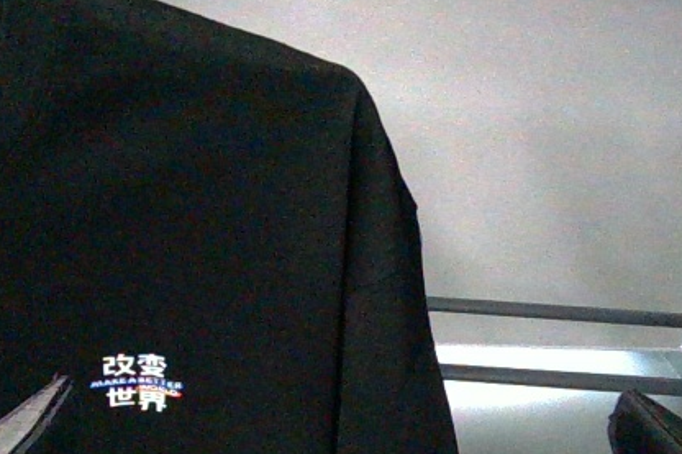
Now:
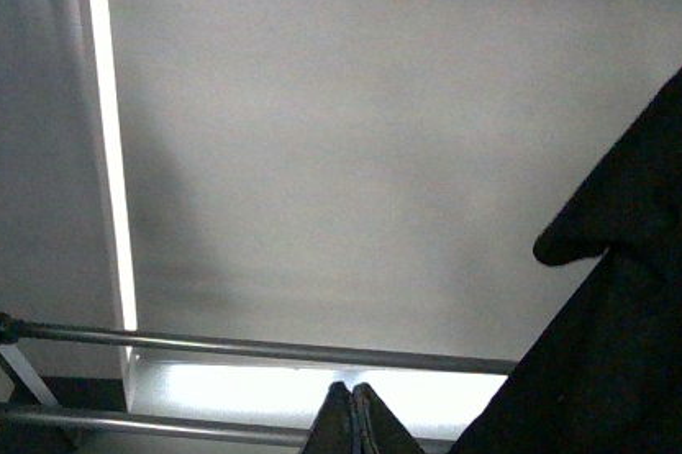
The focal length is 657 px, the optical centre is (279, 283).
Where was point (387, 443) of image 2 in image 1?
on the gripper
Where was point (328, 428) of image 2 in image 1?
on the gripper
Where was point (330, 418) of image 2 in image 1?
on the gripper
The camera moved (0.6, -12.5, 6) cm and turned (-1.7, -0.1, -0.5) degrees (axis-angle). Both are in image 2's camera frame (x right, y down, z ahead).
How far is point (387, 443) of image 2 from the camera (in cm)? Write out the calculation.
Match in image 1: it moves with the camera, so can't triangulate
Depth ≈ 8.3 cm
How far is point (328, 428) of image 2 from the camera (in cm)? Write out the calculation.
Match in image 1: it moves with the camera, so can't triangulate
Depth ≈ 8.5 cm
